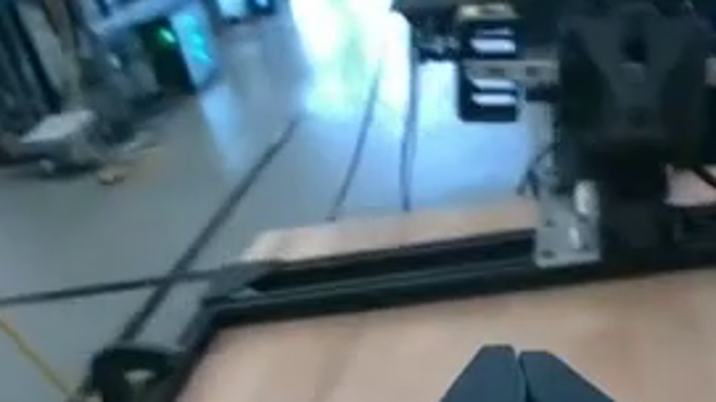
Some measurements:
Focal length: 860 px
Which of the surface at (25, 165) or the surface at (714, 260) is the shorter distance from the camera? the surface at (714, 260)
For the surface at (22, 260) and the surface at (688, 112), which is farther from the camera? the surface at (22, 260)
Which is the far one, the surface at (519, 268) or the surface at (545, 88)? the surface at (519, 268)
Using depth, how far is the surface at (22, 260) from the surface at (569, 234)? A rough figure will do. 309 cm
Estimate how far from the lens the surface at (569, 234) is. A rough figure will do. 68 cm
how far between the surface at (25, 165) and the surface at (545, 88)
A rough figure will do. 438 cm
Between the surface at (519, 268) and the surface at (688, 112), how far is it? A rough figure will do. 28 cm
